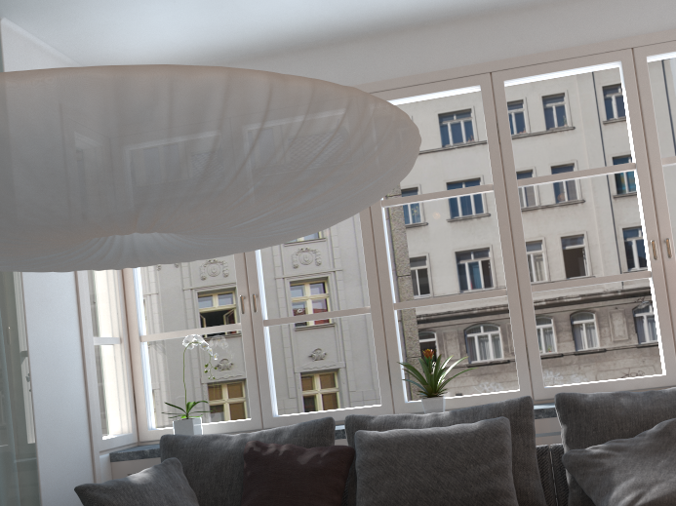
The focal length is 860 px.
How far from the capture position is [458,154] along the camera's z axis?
60402mm

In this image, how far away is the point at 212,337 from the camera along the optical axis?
210ft

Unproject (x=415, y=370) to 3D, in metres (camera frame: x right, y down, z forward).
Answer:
(0.36, 0.55, 4.01)

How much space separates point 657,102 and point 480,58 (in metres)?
54.6

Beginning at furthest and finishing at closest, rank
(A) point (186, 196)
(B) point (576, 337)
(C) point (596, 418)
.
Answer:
(B) point (576, 337)
(C) point (596, 418)
(A) point (186, 196)

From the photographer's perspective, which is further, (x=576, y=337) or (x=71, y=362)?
(x=576, y=337)

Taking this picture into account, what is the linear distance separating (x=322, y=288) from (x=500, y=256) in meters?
12.9

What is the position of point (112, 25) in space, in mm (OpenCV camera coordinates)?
(-1043, -1051, 4093)

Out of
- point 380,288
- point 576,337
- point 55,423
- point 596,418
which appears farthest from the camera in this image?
point 576,337

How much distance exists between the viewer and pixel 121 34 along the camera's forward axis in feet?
13.8

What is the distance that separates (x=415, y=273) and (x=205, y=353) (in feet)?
54.9

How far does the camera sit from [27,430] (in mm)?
3602

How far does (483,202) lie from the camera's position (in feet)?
195

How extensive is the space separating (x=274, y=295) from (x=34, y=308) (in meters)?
59.6

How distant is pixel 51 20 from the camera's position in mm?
3971

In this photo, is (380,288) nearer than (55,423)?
No

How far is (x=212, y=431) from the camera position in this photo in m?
4.47

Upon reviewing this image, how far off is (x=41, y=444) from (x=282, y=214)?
224cm

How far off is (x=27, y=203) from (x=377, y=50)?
3.10 metres

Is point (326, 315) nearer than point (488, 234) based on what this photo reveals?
Yes

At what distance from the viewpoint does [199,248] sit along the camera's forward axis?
2276 millimetres

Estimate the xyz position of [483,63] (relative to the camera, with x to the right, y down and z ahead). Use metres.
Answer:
(0.73, -0.95, 4.36)

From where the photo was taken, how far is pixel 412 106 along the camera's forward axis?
61758 millimetres
